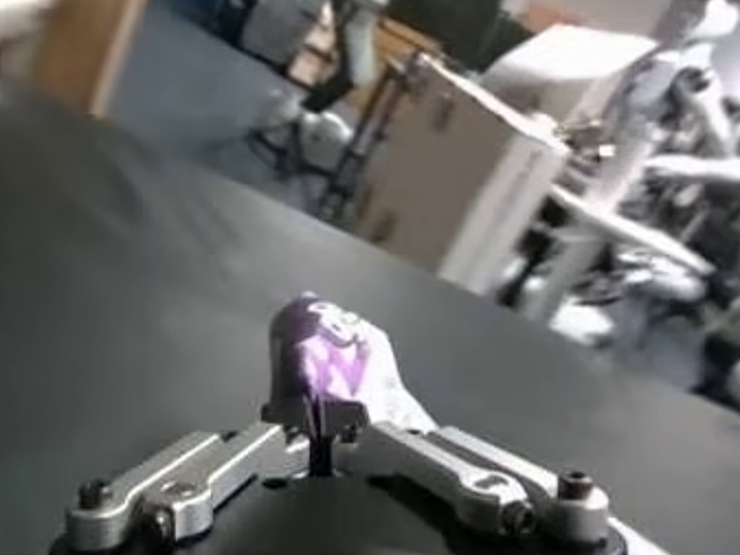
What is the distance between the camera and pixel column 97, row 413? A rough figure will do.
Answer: Roughly 28 centimeters.
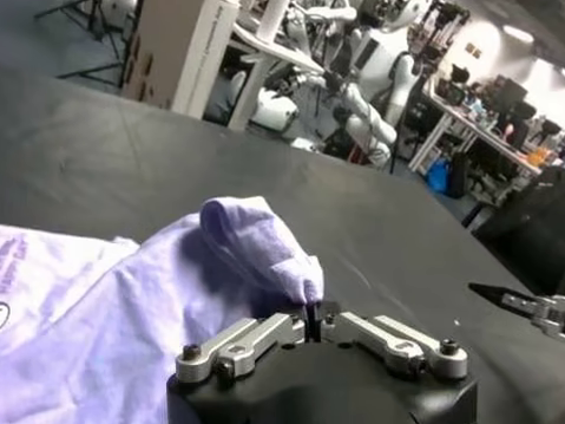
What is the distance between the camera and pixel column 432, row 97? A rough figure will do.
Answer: Roughly 377 centimeters.
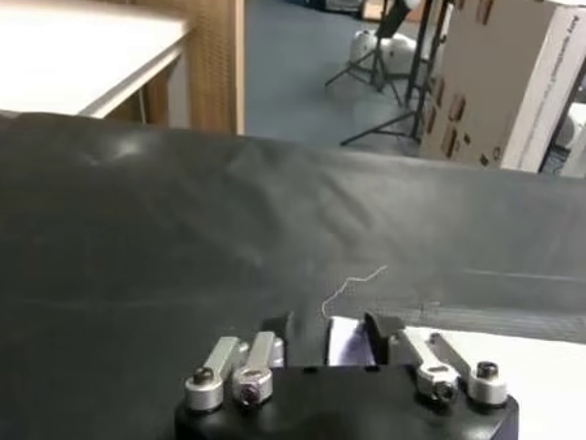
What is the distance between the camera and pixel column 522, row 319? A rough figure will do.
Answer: Roughly 24 centimeters.
